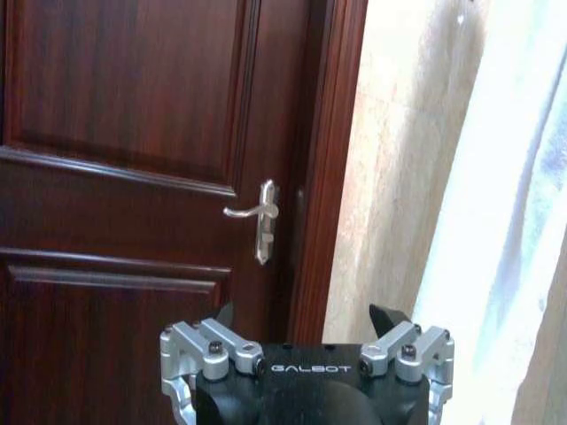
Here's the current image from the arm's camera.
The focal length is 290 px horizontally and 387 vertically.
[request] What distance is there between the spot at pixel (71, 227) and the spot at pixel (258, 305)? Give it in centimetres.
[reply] Around 39.4 centimetres, point to point.
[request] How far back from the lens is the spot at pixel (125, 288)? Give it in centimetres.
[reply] Depth: 58.3 centimetres.
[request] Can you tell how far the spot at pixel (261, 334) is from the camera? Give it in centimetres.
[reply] It's 68.6 centimetres away.
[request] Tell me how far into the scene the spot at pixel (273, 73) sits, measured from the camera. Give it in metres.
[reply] Its depth is about 0.623 metres.
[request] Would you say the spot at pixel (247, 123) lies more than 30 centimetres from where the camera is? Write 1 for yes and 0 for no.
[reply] 1
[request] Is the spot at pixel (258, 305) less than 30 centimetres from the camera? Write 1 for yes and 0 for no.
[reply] 0
